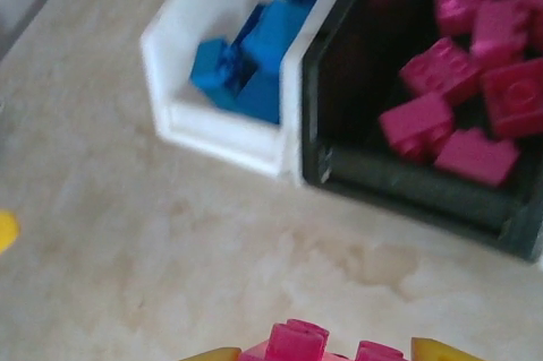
### Getting the pink lego brick located at (524, 94) to the black container located at (380, 24) means moving it which way on screen, right or left?
left

### Would the hot-pink square plastic brick located at (446, 71) be too wide to fit between fingers spread 5 cm apart? Write 1 for yes and 0 for no.
0

### Using the black container located at (380, 24) as the anchor, which vertical direction in the image is the pink lego brick located at (524, 94)? Answer up or down.
down

